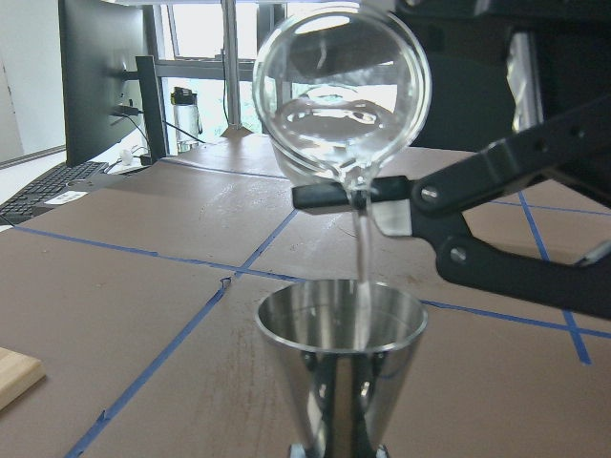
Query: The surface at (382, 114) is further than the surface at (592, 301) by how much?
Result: Approximately 2 centimeters
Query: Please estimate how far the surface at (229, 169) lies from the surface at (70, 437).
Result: Approximately 73 centimeters
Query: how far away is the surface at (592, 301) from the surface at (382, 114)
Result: Approximately 8 centimeters
